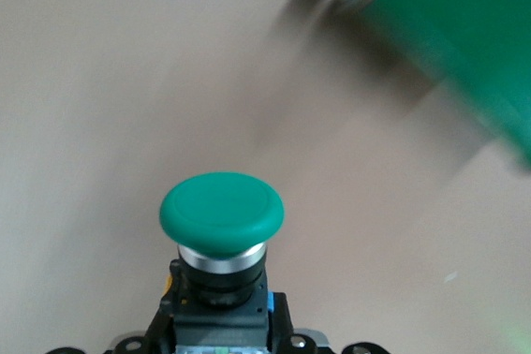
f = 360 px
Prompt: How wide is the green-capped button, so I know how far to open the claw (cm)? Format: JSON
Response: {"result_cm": 3.6}

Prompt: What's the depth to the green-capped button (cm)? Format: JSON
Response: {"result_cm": 10.4}

